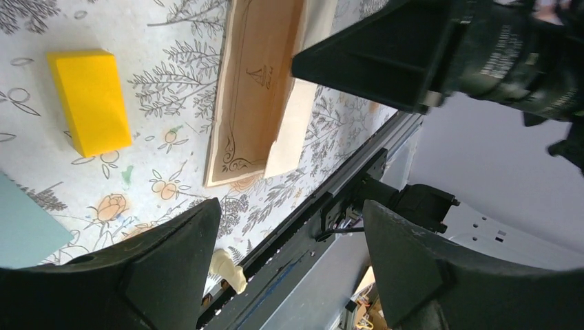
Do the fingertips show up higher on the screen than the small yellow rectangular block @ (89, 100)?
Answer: no
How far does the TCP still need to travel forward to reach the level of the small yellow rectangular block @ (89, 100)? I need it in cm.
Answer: 3.6
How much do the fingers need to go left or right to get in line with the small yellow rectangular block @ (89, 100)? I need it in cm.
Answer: left by 9.8
